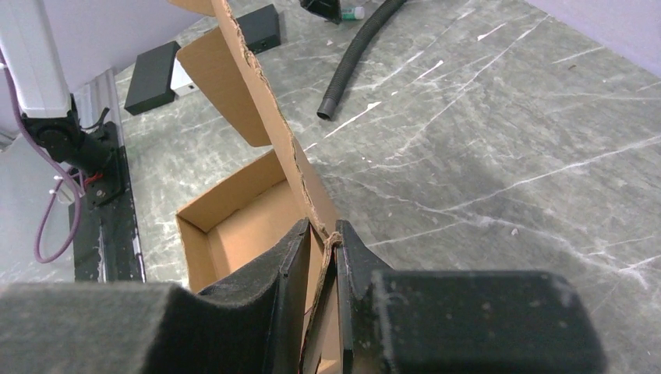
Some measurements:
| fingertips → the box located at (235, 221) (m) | 0.367 |
